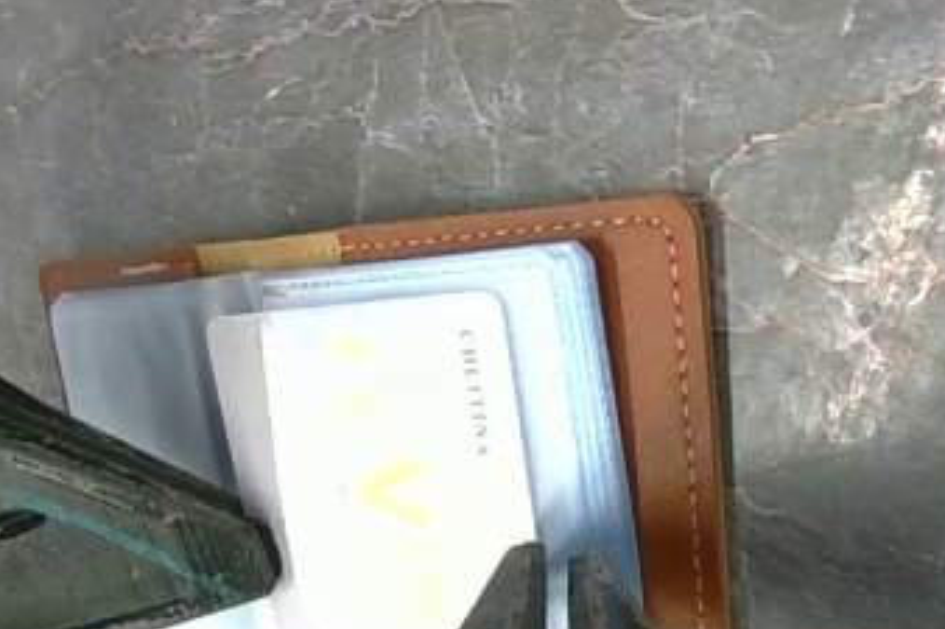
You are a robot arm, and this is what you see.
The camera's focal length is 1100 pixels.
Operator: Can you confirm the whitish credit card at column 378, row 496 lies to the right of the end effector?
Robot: No.
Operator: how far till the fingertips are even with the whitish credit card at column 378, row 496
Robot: Approx. 18 mm.
